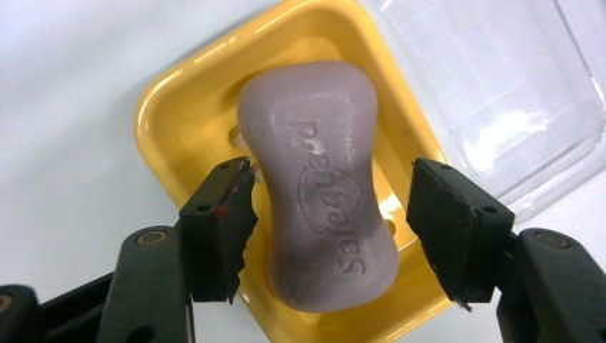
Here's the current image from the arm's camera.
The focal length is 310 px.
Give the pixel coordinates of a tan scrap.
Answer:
not visible
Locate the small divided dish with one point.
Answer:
not found
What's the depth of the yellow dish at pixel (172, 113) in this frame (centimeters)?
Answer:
11.2
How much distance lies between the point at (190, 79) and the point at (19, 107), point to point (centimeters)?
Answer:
9.1
